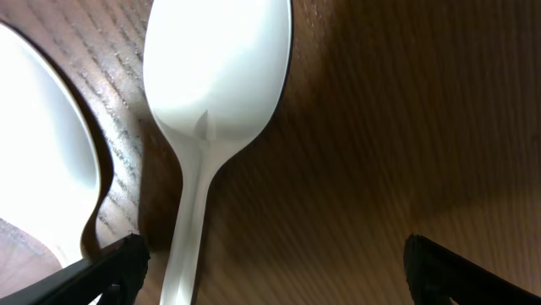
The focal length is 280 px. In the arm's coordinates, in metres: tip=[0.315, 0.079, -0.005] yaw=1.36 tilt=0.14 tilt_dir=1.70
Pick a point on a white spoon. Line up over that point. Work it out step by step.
White spoon: pixel (49, 169)
Where the gripper would land: (267, 236)
Gap right in the picture ≈ -0.066 m
Gap up in the picture ≈ 0.031 m
Picture right, in the arm's axes = (cos(yaw), sin(yaw)) = (cos(1.36), sin(1.36)) = (0.209, 0.978)
Picture up, in the arm's axes = (-sin(yaw), cos(yaw)) = (-0.978, 0.209)
Move = gap right * picture right + gap up * picture up = -0.066 * (0.209, 0.978) + 0.031 * (-0.978, 0.209) = (-0.044, -0.058) m
New position = tip + move = (0.315, 0.079) + (-0.044, -0.058) = (0.271, 0.021) m
Length of the move = sqrt((-0.044)^2 + (-0.058)^2) = 0.073 m
Lined up to begin with (within 0.02 m)? 0.073 >= 0.02, so no
